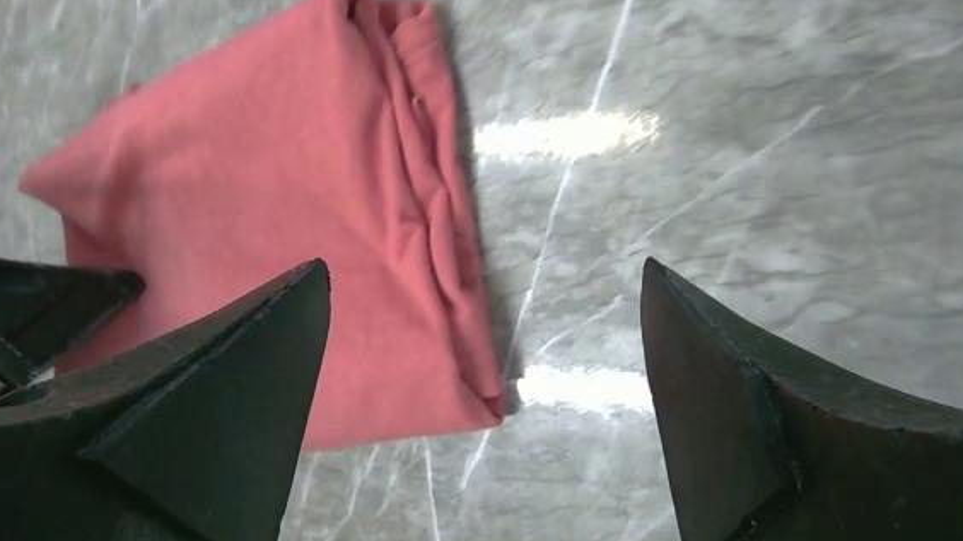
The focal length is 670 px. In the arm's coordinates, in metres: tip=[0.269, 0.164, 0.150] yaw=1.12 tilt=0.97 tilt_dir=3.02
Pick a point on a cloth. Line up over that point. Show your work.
Cloth: at (299, 142)
Where the gripper would land: (642, 250)
Gap right in the image ≈ -0.150 m
Gap up in the image ≈ 0.048 m
Image right, in the arm's axes = (cos(yaw), sin(yaw)) = (cos(1.12), sin(1.12)) = (0.436, 0.900)
Image up, in the arm's axes = (-sin(yaw), cos(yaw)) = (-0.900, 0.436)
Move = gap right × image right + gap up × image up = -0.150 × (0.436, 0.900) + 0.048 × (-0.900, 0.436) = (-0.109, -0.114) m
Goal = tip + move = (0.269, 0.164) + (-0.109, -0.114) = (0.160, 0.050) m
Length of the move = √((-0.109)² + (-0.114)²) = 0.158 m
Lined up to begin with (within 0.02 m)? 0.158 ≥ 0.02, so no
